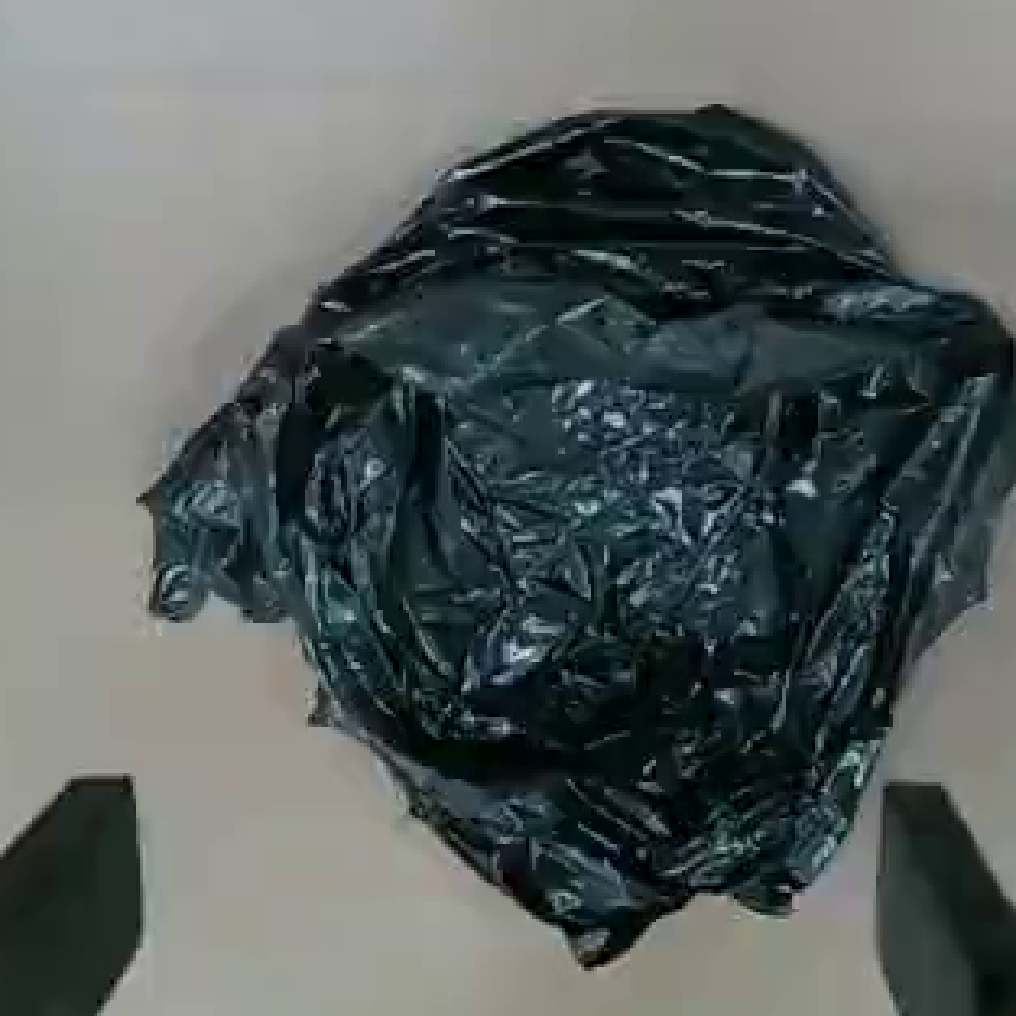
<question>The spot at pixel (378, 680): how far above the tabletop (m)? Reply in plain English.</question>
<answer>Its height is 0.022 m.</answer>
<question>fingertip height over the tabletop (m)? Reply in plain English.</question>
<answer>The drop is 0.446 m.</answer>
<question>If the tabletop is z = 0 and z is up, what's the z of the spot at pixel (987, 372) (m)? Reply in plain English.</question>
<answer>Its height is 0.041 m.</answer>
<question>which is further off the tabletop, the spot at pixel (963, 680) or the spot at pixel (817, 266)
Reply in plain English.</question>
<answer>The spot at pixel (817, 266) is higher.</answer>
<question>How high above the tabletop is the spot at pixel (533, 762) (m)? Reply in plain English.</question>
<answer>It's 0.031 m up.</answer>
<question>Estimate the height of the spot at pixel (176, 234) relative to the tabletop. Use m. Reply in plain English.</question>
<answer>Its height is 0.000 m.</answer>
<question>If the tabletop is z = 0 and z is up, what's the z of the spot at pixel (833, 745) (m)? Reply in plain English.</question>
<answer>It's 0.045 m up.</answer>
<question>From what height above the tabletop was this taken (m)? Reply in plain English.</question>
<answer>It's 0.584 m up.</answer>
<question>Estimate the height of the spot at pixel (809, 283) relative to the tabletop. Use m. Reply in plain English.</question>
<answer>It's 0.034 m up.</answer>
